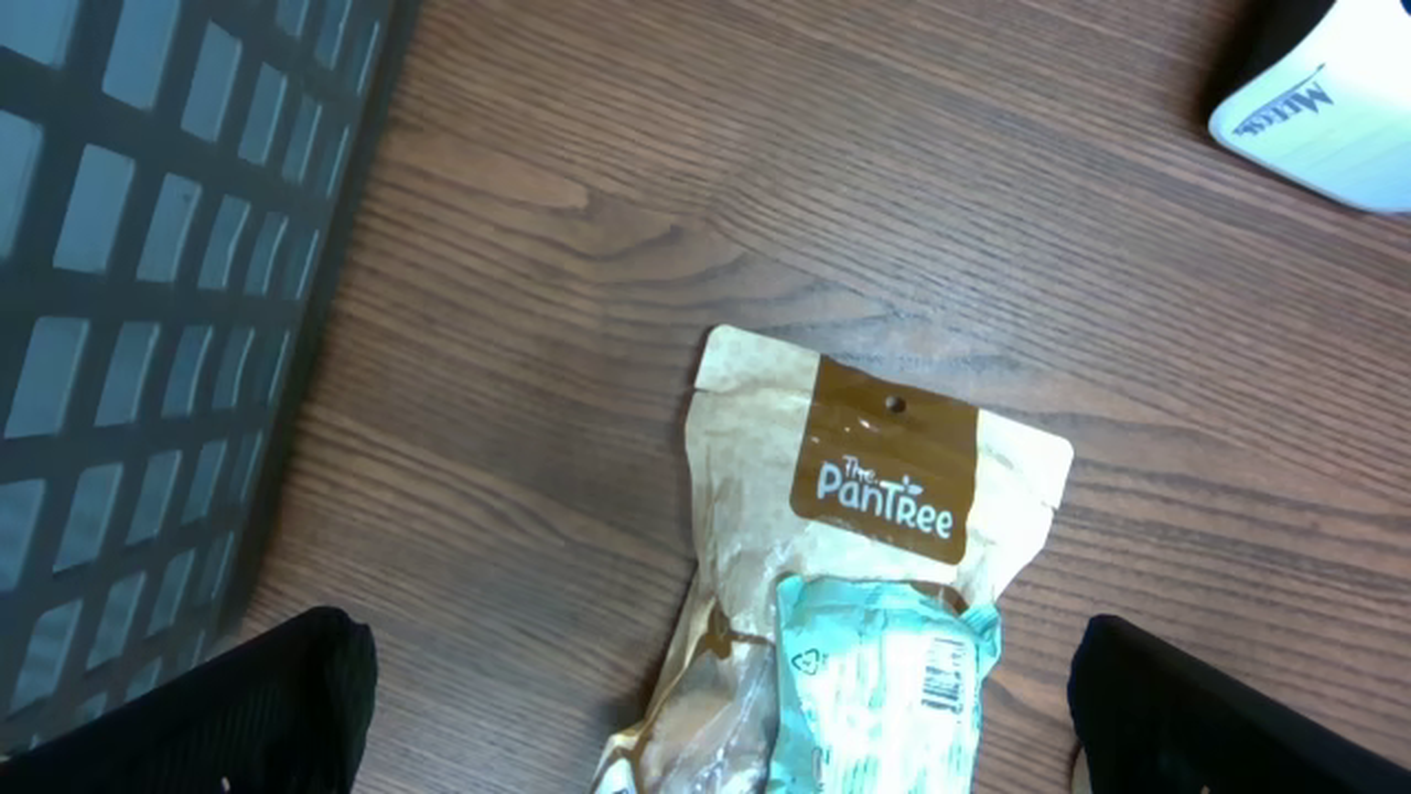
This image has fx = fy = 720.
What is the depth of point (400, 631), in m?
0.294
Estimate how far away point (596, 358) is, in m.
0.289
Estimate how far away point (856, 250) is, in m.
0.287
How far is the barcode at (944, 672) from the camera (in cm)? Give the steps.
Physical span ≈ 2.3 cm
Edges: (941, 710), (948, 637)
Apparent span = √((948 − 941)² + (710 − 637)²) = 73 px
Depth = focal length × physical span ÷ apparent span = 720 × 2.3 ÷ 73 = 22.7 cm
